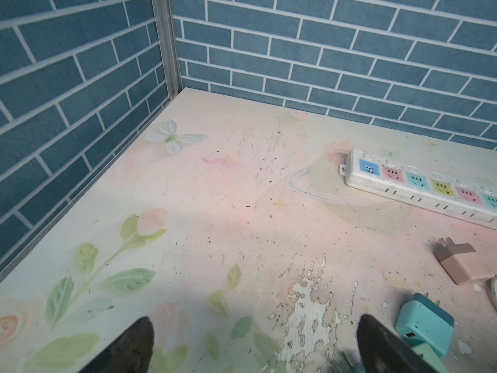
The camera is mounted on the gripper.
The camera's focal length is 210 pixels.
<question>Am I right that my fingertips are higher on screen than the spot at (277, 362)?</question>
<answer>Yes.</answer>
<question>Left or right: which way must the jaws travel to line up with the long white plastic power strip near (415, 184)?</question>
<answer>Right.</answer>
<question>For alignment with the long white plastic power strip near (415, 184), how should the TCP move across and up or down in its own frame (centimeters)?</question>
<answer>27.4 centimeters to the right, 5.0 centimeters down.</answer>
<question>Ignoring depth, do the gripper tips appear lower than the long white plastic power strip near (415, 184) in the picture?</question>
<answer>Yes.</answer>
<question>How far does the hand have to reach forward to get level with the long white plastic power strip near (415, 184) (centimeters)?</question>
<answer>26.4 centimeters.</answer>
